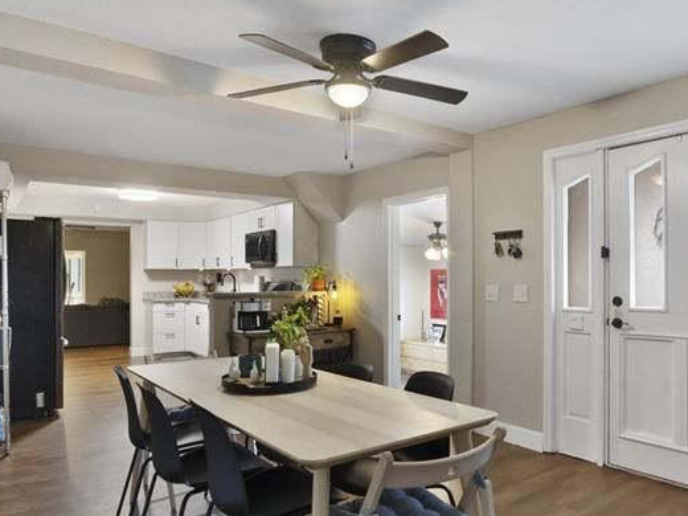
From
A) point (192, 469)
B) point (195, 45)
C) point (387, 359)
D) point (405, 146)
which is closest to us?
point (192, 469)

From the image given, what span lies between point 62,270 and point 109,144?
3.90ft

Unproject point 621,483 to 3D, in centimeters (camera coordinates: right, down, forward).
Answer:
(169, 137, 321)

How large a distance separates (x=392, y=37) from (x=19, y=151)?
3.79m

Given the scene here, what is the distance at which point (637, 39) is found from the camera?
2715mm

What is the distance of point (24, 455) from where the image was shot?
13.9ft

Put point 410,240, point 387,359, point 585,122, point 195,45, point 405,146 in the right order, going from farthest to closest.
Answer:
point 410,240 > point 387,359 > point 405,146 > point 585,122 > point 195,45

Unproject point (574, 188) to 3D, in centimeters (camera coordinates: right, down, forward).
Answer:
(163, -48, 383)

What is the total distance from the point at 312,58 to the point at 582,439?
2991 mm

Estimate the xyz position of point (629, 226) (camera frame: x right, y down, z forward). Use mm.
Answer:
(1837, -197, 3453)

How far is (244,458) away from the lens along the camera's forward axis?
2534 millimetres

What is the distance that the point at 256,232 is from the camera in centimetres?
744

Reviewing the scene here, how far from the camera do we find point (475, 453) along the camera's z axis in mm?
1581

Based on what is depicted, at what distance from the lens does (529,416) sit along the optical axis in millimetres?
3997

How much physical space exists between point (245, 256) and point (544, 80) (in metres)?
5.08

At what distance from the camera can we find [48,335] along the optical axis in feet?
17.2

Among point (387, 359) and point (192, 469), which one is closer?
point (192, 469)

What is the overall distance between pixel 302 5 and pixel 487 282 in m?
2.61

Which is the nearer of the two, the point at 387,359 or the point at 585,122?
the point at 585,122

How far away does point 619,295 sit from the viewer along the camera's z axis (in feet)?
11.4

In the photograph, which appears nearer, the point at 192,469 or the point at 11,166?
the point at 192,469

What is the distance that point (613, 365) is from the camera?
3515 millimetres

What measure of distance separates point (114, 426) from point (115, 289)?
6.77 m
